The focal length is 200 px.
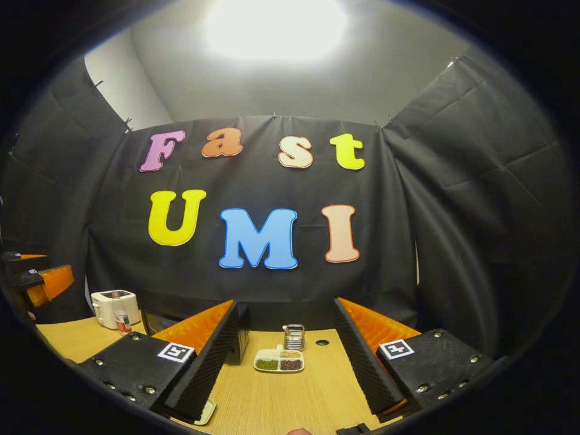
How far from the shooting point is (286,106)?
2.256m

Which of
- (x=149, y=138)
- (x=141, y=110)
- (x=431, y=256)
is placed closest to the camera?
(x=431, y=256)

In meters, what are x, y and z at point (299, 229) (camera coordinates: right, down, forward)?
(0.045, 0.060, 0.868)

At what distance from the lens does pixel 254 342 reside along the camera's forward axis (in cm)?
61.0

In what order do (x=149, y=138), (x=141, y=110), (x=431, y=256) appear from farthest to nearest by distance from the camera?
(x=141, y=110), (x=149, y=138), (x=431, y=256)

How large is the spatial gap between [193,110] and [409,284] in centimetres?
332.6

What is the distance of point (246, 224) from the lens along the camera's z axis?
0.853m

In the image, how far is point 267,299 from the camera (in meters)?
0.770

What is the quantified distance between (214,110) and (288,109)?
108.6 centimetres

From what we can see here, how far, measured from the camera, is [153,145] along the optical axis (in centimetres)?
94.6

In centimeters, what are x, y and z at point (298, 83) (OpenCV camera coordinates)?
(12.7, -189.6, 186.2)

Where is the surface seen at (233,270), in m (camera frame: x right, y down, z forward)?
(-0.248, 0.267, 0.799)

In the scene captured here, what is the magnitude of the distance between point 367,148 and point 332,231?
2.177 feet

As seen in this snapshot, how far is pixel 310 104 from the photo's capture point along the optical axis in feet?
7.165

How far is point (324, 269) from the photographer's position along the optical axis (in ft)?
2.692

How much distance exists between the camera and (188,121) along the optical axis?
41.24 inches

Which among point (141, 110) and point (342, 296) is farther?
point (141, 110)

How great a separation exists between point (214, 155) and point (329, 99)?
2.000 m

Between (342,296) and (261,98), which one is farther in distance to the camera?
(261,98)

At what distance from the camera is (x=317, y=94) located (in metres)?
2.013

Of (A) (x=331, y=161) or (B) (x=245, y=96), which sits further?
(B) (x=245, y=96)

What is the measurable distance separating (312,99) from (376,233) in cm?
221.5

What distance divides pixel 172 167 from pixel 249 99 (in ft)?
6.384
